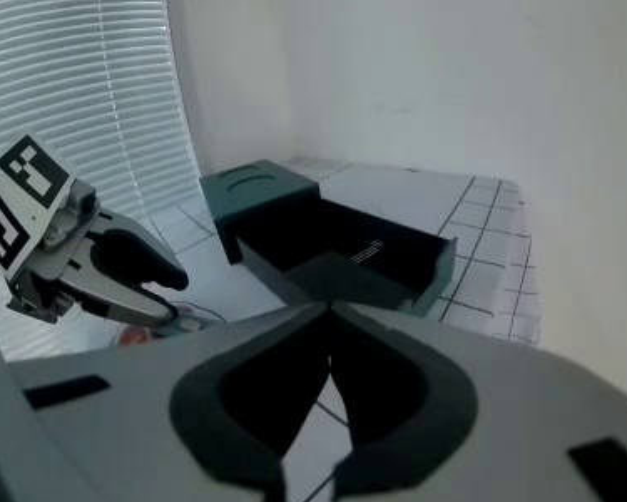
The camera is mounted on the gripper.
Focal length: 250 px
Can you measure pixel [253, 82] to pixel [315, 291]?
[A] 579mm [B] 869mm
A

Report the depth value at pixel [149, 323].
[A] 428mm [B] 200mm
B

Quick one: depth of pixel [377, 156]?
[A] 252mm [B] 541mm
B

